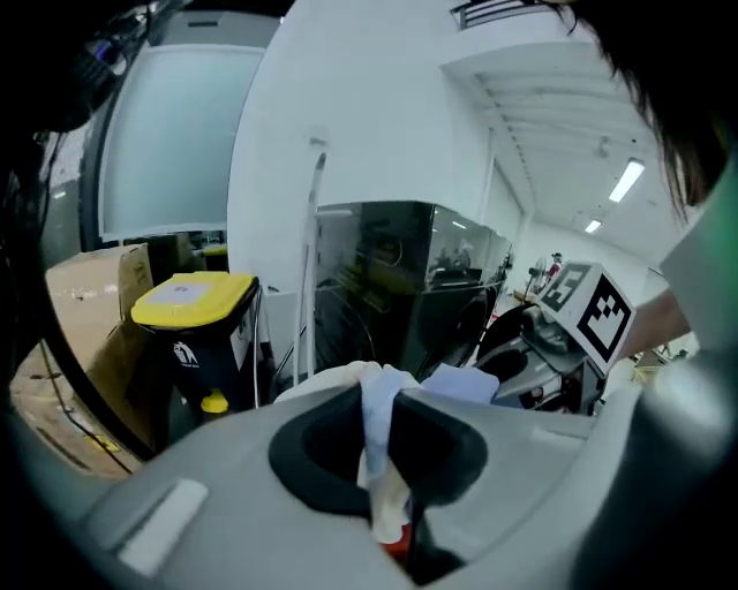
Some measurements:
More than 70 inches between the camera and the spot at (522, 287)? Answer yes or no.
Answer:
Yes
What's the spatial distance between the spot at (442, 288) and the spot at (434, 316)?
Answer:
It's about 2.2 inches.
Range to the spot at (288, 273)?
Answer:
Close to 32.3 inches.
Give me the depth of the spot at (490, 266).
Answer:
Maybe 15.0 inches.
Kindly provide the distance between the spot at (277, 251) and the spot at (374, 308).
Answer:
That's roughly 25.1 inches.
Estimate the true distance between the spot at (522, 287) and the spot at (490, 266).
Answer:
It comes to 202.0 inches.
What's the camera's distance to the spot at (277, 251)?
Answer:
About 29.4 inches.
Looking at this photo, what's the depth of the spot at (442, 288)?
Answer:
11.4 inches from the camera.
